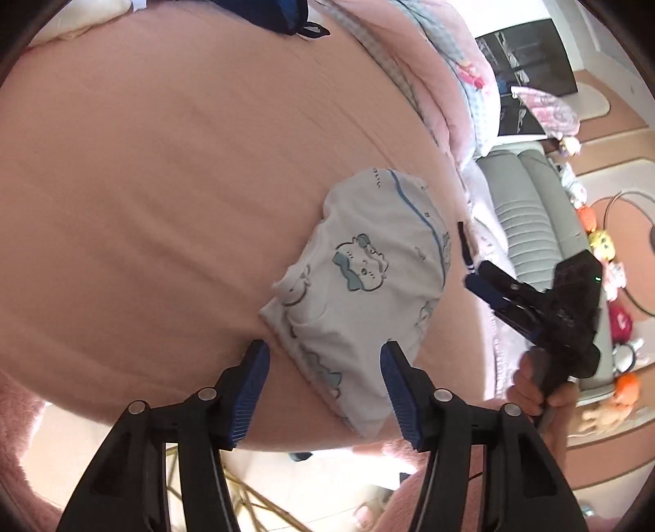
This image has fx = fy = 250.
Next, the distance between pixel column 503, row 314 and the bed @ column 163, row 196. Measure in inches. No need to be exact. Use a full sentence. The actual distance between pixel column 503, row 314 and the bed @ column 163, row 196 is close to 9 inches.
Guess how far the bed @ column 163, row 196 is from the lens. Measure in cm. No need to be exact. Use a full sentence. Along the camera's viewing axis, the bed @ column 163, row 196 is 10 centimeters out.
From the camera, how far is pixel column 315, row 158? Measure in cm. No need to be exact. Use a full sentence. Pixel column 315, row 158 sits 20 centimeters from the camera.
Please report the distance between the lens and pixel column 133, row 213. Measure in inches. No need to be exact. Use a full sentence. Along the camera's viewing axis, pixel column 133, row 213 is 3 inches out.
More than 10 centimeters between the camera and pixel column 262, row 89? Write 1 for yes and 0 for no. 1
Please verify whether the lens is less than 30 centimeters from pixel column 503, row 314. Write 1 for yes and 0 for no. 1
